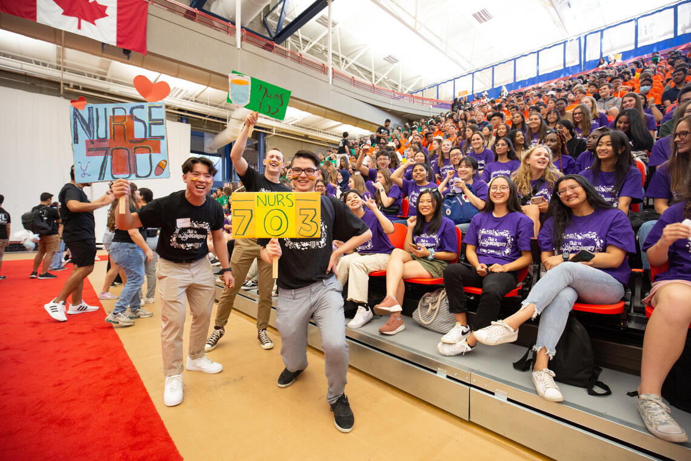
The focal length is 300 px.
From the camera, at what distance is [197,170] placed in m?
2.11

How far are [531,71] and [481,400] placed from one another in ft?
61.7

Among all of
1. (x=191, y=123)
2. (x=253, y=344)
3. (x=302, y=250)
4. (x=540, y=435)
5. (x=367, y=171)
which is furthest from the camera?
(x=191, y=123)

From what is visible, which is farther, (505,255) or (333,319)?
(505,255)

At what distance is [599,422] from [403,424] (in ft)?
3.13

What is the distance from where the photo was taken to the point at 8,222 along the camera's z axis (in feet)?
18.3

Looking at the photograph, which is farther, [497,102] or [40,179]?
[497,102]

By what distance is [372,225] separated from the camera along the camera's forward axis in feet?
10.5

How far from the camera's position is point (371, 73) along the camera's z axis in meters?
20.0

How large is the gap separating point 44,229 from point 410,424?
7143 mm

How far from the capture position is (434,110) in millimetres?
19125

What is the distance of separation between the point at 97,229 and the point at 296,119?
9.70 m

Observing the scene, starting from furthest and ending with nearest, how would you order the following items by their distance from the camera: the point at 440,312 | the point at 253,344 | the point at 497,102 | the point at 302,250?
the point at 497,102 > the point at 253,344 > the point at 440,312 > the point at 302,250

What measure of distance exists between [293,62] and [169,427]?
12.9 m

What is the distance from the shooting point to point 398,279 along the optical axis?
8.37ft

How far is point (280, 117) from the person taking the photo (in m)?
2.66

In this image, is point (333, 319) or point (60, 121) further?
point (60, 121)

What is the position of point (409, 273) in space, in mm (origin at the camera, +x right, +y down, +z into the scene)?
(545, 369, 2594)

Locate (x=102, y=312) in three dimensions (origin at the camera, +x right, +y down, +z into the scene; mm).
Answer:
(-3145, 1061, 3932)

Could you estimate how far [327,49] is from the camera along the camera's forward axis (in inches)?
694

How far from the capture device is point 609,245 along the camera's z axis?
1.90m

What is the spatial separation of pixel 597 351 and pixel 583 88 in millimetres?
7134

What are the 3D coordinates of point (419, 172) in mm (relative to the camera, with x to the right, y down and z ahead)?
(901, -708, 3723)
